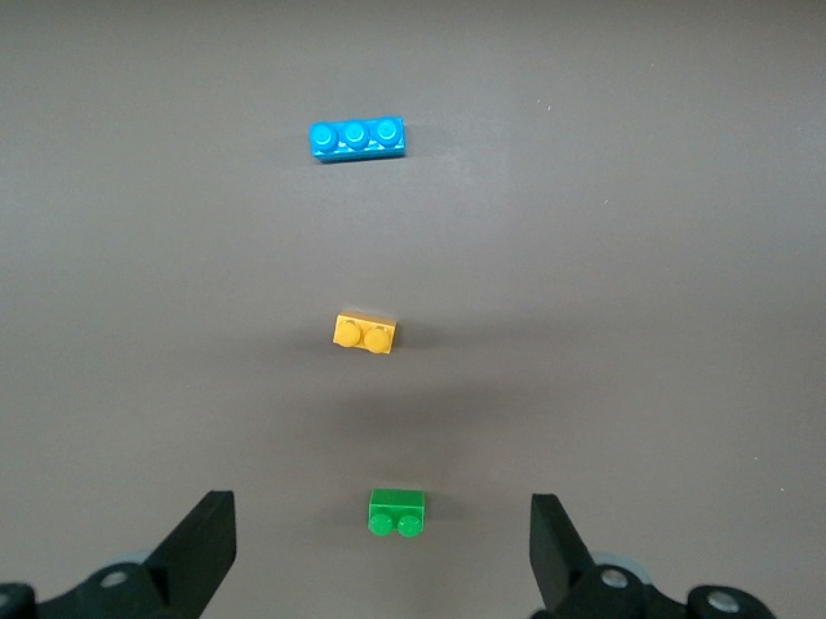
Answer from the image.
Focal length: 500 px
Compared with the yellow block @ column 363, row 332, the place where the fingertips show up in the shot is lower.
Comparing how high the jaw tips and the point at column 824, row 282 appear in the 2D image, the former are lower.
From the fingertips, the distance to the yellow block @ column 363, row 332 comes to 37.3 cm.
